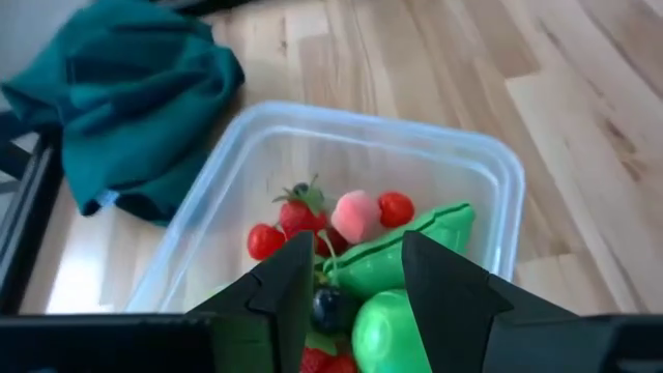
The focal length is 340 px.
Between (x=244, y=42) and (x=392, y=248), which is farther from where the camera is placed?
(x=244, y=42)

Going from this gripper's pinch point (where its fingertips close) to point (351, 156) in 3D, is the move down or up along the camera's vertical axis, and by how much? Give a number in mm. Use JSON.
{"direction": "up", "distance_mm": 45}

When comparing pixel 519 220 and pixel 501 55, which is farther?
pixel 501 55

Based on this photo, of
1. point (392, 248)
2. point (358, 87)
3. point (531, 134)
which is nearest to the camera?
point (392, 248)

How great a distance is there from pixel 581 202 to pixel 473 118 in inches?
3.64

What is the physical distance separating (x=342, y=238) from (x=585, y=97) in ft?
0.69

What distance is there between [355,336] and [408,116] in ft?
0.58

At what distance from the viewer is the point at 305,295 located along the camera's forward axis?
84 millimetres

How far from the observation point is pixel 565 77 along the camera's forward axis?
25.8 centimetres

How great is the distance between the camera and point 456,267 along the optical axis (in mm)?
78

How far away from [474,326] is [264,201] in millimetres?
213

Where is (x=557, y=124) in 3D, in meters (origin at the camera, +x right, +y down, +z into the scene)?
(0.161, -0.047, 0.240)

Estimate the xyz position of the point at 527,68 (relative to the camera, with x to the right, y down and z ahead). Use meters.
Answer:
(0.156, -0.098, 0.268)

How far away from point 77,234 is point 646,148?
17.10 inches

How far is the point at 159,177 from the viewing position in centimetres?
25.0

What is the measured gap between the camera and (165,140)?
0.26 metres

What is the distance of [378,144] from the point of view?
26.4 centimetres

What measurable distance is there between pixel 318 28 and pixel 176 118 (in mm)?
175

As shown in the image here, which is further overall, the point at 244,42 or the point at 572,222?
the point at 244,42

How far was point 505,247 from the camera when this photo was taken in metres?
0.21

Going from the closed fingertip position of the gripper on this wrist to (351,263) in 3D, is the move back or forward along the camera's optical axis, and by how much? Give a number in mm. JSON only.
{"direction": "forward", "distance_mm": 77}

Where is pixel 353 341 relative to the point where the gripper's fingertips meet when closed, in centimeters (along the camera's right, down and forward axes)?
(0.0, 5.6, 5.6)

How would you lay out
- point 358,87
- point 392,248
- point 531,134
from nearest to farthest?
point 392,248, point 531,134, point 358,87

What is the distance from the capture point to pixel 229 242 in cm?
24.9

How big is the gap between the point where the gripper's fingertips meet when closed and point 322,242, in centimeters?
9.9

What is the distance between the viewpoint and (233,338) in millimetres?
39

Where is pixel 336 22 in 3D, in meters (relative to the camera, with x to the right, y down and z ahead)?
(0.002, -0.172, 0.344)
